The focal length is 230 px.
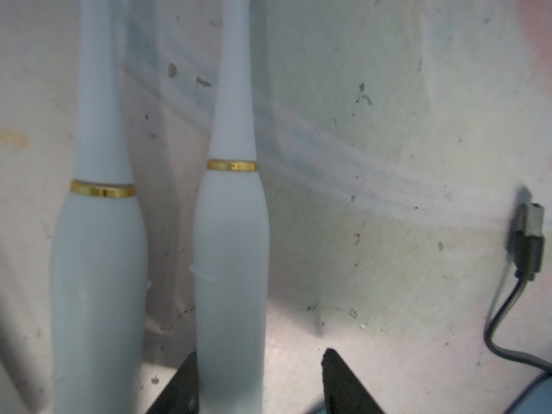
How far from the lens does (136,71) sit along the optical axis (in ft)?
0.216

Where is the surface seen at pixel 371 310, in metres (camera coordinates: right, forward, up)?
(0.043, 0.106, -0.044)

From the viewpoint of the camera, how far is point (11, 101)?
0.060m

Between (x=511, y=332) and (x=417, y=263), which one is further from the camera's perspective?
(x=511, y=332)

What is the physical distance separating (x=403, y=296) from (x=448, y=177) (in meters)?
0.052

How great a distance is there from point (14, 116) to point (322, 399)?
0.155 metres

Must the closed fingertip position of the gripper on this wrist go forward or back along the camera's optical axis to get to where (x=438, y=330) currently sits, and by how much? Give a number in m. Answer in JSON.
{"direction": "forward", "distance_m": 0.027}

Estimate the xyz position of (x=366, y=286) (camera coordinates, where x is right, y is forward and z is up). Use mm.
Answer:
(39, 102, -33)

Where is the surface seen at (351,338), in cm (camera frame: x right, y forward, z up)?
(3.5, 10.7, -5.7)

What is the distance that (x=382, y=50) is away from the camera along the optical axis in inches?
3.23

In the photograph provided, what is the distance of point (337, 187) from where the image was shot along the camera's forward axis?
0.291 feet

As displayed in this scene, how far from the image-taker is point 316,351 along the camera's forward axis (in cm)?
10.4

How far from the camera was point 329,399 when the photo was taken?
0.080 metres

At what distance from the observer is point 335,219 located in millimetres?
92

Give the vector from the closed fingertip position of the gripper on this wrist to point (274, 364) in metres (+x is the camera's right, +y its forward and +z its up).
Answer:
(0.005, 0.008, -0.009)

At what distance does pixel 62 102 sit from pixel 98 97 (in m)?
0.012

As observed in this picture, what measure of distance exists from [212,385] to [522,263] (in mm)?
141

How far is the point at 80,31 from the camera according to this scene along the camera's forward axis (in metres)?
0.061

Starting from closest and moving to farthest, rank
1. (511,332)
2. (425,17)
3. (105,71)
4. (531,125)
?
(105,71) → (425,17) → (531,125) → (511,332)

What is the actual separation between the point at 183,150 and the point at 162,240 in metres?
0.029

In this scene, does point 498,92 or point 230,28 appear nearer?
point 230,28

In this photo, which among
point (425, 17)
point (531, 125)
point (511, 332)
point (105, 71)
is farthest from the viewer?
point (511, 332)

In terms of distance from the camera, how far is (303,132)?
81 millimetres

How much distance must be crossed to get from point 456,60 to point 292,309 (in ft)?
0.346

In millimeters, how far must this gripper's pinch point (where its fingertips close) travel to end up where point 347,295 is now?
42

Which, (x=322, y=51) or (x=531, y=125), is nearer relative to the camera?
(x=322, y=51)

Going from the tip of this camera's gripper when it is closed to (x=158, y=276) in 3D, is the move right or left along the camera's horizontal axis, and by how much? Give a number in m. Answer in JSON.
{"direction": "left", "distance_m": 0.036}
